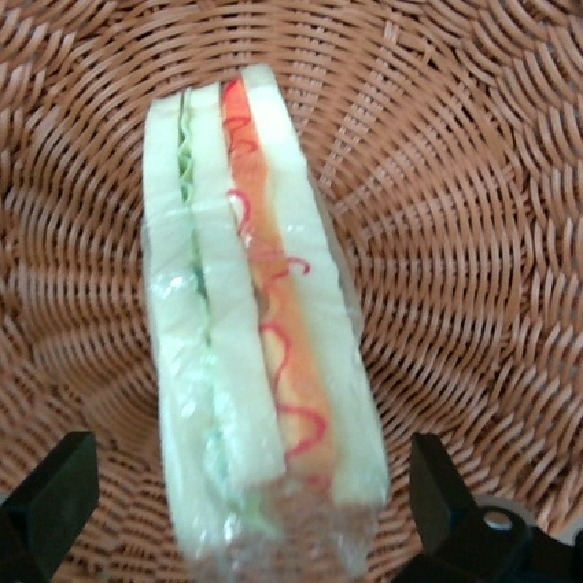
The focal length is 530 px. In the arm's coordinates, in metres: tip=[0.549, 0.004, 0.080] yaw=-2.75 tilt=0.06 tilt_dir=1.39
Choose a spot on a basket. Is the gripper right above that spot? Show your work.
Basket: at (483, 89)
Where the gripper would land: (257, 442)
Offset right in the picture ≈ 0.083 m
Offset up in the picture ≈ 0.110 m
Picture right, in the arm's axes = (cos(yaw), sin(yaw)) = (cos(-2.75), sin(-2.75)) = (-0.924, -0.382)
Picture up, in the arm's axes = (-sin(yaw), cos(yaw)) = (0.382, -0.924)
Move = offset right × picture right + offset up × picture up = 0.083 × (-0.924, -0.382) + 0.110 × (0.382, -0.924) = (-0.035, -0.133) m
Goal = tip + move = (0.549, 0.004) + (-0.035, -0.133) = (0.514, -0.129) m
Distance to move = √((-0.035)² + (-0.133)²) = 0.138 m
Lined up (within 0.02 m)? 0.138 ≥ 0.02, so no
